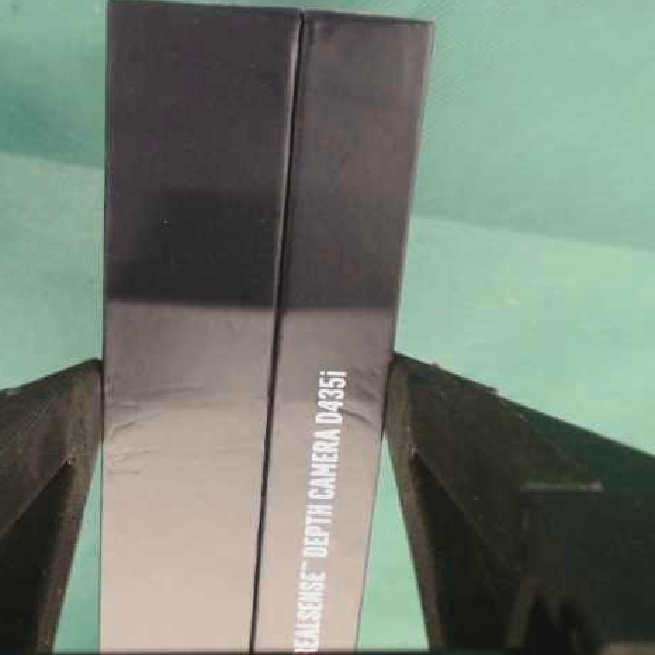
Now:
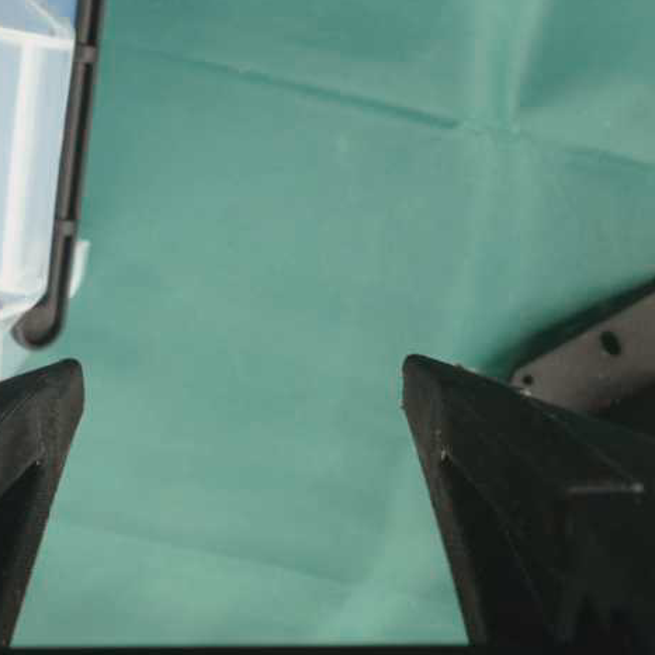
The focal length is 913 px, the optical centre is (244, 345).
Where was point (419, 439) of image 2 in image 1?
on the gripper
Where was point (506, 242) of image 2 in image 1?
out of view
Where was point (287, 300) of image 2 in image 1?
out of view
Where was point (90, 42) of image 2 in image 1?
out of view
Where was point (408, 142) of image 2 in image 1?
out of view
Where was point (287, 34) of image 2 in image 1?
out of view
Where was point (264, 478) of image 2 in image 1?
out of view
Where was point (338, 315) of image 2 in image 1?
out of view
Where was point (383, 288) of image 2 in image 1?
out of view
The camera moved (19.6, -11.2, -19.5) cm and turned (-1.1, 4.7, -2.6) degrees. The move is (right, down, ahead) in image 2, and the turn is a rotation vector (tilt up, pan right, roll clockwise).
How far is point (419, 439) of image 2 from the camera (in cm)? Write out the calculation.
Same point in image 1: it moves with the camera, so can't triangulate
Depth by eye ≈ 15.7 cm
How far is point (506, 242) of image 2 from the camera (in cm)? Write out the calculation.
Same point in image 1: out of view, so can't triangulate
Depth by eye ≈ 41.6 cm
